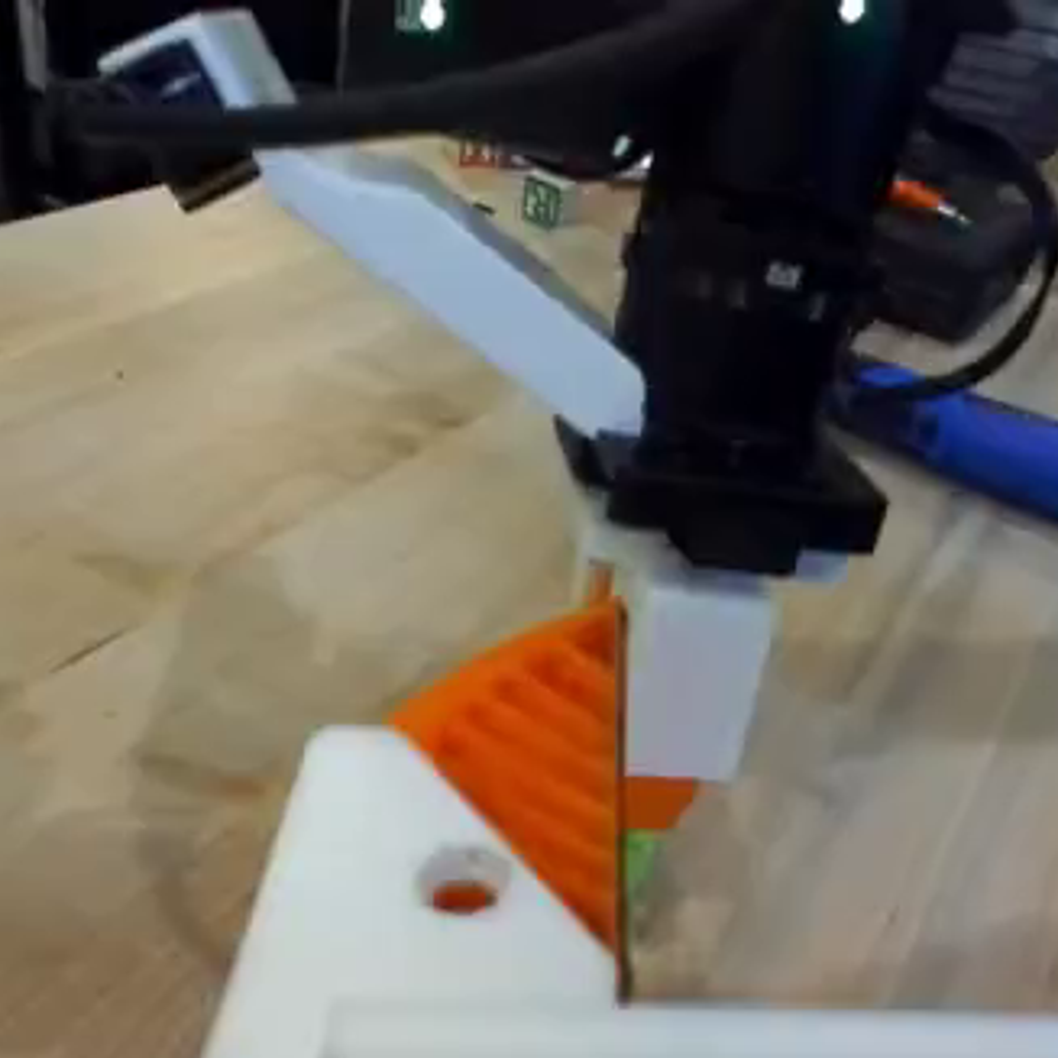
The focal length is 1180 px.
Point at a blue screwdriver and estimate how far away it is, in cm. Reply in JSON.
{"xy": [991, 448], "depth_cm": 59.1}
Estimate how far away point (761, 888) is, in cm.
37.1
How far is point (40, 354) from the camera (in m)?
0.557
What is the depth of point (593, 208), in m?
0.864
